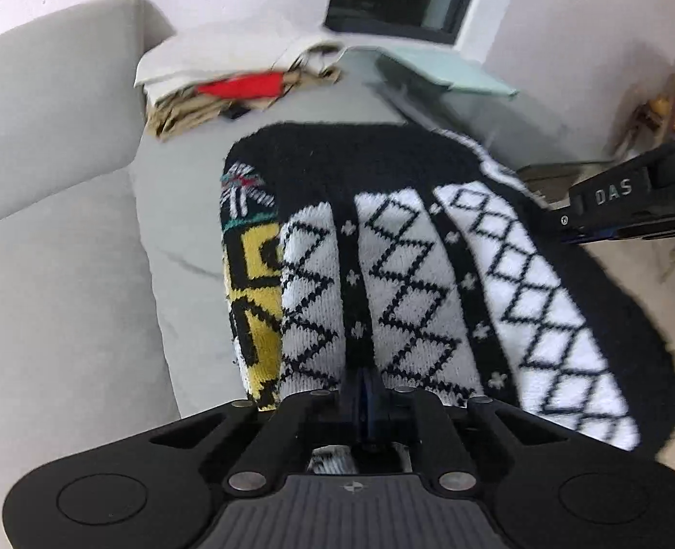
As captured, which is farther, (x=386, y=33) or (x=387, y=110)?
(x=386, y=33)

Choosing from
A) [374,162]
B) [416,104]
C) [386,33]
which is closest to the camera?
[374,162]

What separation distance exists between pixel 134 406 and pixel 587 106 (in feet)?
6.073

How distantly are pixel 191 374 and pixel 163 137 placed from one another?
0.898ft

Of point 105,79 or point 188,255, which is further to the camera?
point 105,79

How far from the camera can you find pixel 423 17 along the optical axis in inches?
29.63

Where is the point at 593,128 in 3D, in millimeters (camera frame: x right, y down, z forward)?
(1309, -781, 1409)

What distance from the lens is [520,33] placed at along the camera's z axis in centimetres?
77.3

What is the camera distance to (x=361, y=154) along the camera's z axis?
210mm

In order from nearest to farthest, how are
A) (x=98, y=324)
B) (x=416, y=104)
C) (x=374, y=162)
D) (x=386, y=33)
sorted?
(x=374, y=162)
(x=98, y=324)
(x=416, y=104)
(x=386, y=33)

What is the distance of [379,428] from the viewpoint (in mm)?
93

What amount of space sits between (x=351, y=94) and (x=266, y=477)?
16.16 inches

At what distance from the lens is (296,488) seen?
5.6 cm

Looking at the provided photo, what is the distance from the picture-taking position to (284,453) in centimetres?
6.8

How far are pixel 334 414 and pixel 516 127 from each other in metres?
0.633

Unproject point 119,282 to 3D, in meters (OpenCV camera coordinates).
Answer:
(-0.201, 0.005, 0.290)

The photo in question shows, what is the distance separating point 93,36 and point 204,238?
0.362 meters

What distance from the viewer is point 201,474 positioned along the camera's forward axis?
60 mm

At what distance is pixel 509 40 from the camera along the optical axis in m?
0.782

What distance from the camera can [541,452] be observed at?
6.1 cm

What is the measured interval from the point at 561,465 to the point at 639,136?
287.3cm

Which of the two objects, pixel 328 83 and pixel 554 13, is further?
pixel 554 13

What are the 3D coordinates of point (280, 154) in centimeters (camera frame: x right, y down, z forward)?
(-3.5, -7.3, 20.8)
